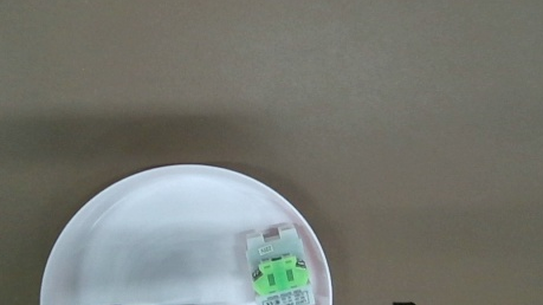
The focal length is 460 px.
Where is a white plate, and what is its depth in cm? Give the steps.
Position in the image: (156, 241)
Endpoints: (40, 296), (331, 296)
Size in pixels = 331 − 40 = 291 px
Physical size ≈ 18.5 cm
Depth = focal length × physical size / size in pixels = 460 × 18.5 / 291 = 29.2 cm
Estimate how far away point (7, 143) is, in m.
0.29
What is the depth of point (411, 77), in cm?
30.9
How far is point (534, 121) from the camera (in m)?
0.32
